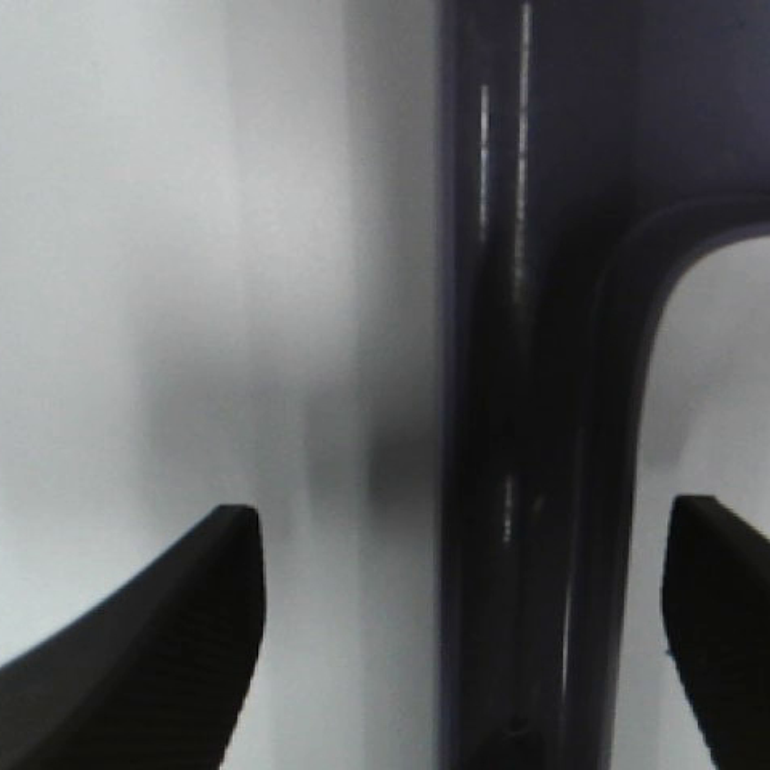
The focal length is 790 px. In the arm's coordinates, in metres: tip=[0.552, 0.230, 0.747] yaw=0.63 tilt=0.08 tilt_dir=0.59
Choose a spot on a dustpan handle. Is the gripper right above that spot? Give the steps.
Dustpan handle: pixel (512, 403)
Going straight down, the gripper lands at: (451, 498)
Error right in the image: about 0.010 m
Error up in the image: about 0.016 m
Image right, in the arm's axes = (cos(yaw), sin(yaw)) = (cos(0.63), sin(0.63)) = (0.808, 0.589)
Image up, in the arm's axes = (-sin(yaw), cos(yaw)) = (-0.589, 0.808)
Move = error right * image right + error up * image up = 0.010 * (0.808, 0.589) + 0.016 * (-0.589, 0.808) = (-0.001, 0.019) m
Goal = tip + move = (0.552, 0.230) + (-0.001, 0.019) = (0.551, 0.249) m
Length of the move = sqrt((-0.001)^2 + 0.019^2) = 0.019 m
Lined up (within 0.02 m)? 0.019 < 0.02, so yes
